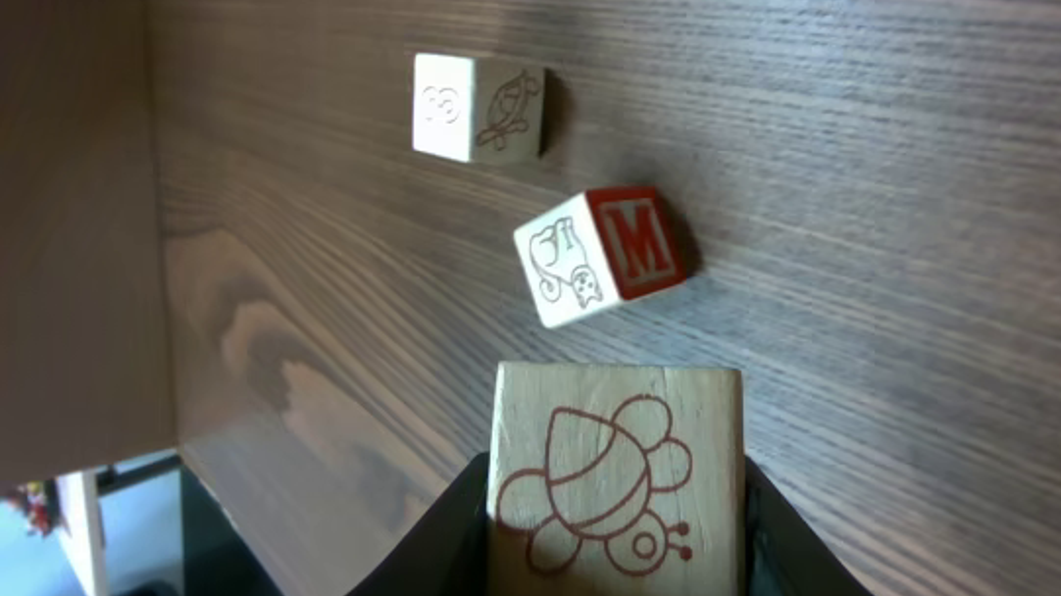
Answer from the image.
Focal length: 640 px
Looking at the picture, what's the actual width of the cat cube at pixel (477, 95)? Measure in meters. about 0.038 meters
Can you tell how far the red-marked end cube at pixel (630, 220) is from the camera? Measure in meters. about 0.167 meters
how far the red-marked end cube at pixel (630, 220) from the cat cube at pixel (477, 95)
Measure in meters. about 0.059 meters
